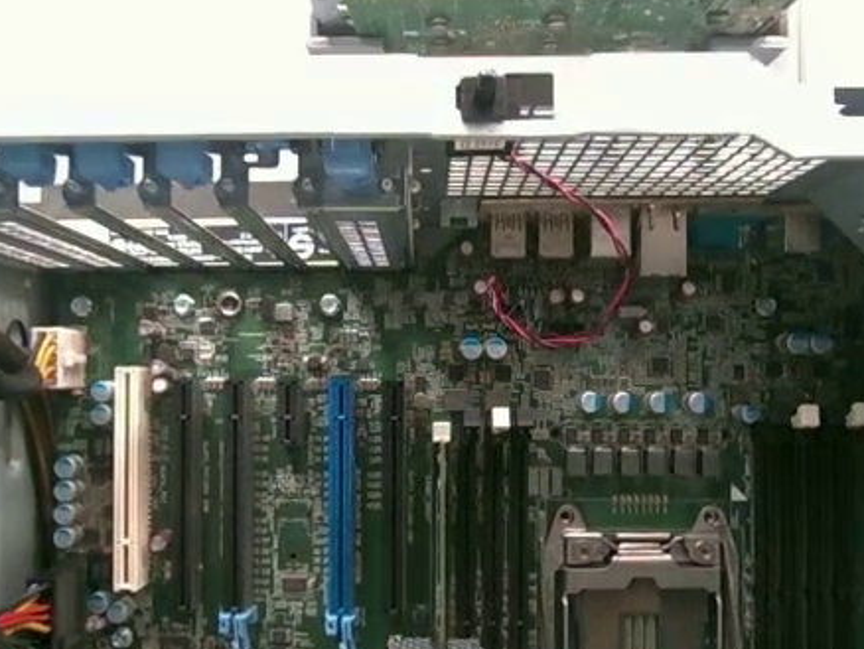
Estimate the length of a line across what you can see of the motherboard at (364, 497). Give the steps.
Physical size ≈ 27.4 cm
Endpoints: (56, 515), (751, 476)
Size in the image = √((751 - 56)² + (515 - 476)²) = 696 px
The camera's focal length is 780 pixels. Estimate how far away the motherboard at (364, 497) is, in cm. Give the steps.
Distance from the camera = focal length · physical size / size in the image = 780 · 27.4 / 696 = 30.7 cm
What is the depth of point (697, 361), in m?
0.306
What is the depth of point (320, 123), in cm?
15.9
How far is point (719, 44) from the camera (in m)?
0.281
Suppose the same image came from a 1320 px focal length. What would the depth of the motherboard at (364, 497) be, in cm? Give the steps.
Distance from the camera = focal length · physical size / size in the image = 1320 · 27.4 / 696 = 52.0 cm
